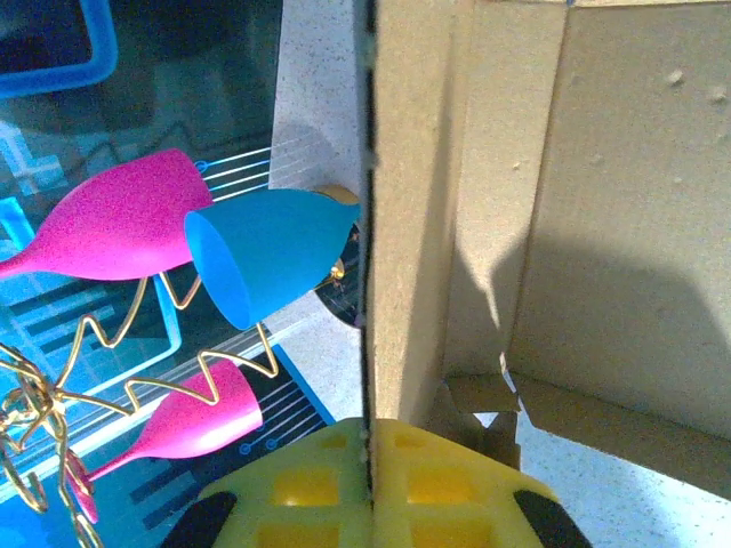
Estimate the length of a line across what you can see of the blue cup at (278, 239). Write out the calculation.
Real span ≈ 7.2 cm
Endpoints: (261, 192), (298, 296)
Span in the image = sqrt((298 - 261)^2 + (296 - 192)^2) = 110 px
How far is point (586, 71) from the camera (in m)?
0.187
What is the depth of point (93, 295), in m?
0.506
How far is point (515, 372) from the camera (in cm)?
27.1
